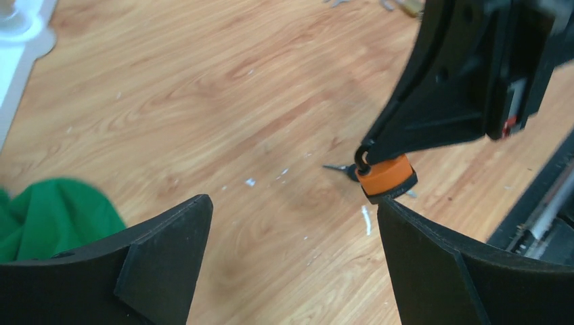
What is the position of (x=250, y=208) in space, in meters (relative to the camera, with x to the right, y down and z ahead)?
(-0.045, 0.046, 0.313)

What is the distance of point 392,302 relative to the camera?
293 millimetres

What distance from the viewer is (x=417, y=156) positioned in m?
0.375

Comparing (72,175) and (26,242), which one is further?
(72,175)

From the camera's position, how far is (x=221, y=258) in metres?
0.287

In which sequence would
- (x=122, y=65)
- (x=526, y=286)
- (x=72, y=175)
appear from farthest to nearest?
(x=122, y=65), (x=72, y=175), (x=526, y=286)

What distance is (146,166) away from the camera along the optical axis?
316 mm

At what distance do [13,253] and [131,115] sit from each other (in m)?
0.172

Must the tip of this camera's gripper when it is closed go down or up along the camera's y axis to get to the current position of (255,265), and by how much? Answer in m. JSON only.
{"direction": "down", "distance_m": 0.080}

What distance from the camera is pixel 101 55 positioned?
36.9 centimetres

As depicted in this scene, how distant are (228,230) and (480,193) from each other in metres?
0.312

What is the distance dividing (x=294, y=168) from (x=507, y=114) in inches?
8.40

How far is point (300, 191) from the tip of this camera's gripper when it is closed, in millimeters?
182

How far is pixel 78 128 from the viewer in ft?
1.057

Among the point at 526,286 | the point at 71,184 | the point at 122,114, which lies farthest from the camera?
the point at 122,114

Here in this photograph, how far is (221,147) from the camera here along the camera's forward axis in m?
0.339

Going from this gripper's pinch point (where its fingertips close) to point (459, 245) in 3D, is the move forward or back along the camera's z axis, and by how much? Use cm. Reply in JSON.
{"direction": "back", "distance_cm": 6.6}

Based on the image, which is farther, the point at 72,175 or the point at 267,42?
the point at 267,42

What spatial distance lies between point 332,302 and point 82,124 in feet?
1.084

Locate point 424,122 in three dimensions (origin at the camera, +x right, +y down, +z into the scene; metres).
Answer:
(0.088, -0.029, 0.194)

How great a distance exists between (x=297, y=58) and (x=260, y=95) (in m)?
0.087

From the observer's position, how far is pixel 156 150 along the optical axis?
32.5 cm

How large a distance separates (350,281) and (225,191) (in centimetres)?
16.0

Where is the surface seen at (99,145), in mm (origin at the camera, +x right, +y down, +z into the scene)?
(-211, -21, 317)

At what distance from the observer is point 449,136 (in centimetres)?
20.2

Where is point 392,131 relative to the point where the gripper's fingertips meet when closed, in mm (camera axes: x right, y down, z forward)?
(68, -41, 47)

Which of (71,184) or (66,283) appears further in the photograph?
(71,184)
